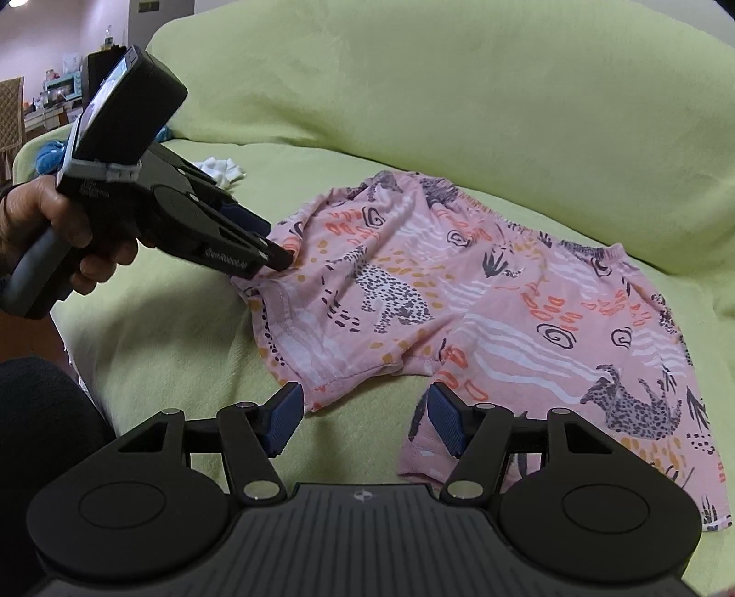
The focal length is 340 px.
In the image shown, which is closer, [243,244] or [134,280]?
[243,244]

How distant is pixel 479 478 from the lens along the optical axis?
0.061 m

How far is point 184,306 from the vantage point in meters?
0.248

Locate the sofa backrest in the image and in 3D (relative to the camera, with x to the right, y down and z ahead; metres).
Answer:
(458, 115), at (0.148, -0.323, 0.477)

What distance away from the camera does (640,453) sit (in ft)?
0.536

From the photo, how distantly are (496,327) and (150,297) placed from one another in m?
0.285

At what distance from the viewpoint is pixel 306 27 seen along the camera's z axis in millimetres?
529

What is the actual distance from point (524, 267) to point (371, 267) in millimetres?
156

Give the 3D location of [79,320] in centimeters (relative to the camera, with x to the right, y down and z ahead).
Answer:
(-25.4, 0.6, 22.4)

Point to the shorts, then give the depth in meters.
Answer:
(481,299), 0.266 meters

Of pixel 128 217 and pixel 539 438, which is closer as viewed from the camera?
pixel 539 438

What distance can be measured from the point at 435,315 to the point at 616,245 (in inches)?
11.48

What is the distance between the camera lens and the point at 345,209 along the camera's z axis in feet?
1.218

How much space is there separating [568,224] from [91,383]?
0.629 m

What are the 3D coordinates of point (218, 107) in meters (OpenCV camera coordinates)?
(-0.399, -0.557, 0.740)

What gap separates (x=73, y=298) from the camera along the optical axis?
0.807 feet

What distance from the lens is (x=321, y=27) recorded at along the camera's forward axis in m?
0.513

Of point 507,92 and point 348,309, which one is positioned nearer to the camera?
point 348,309

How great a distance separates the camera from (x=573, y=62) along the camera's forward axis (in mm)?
327
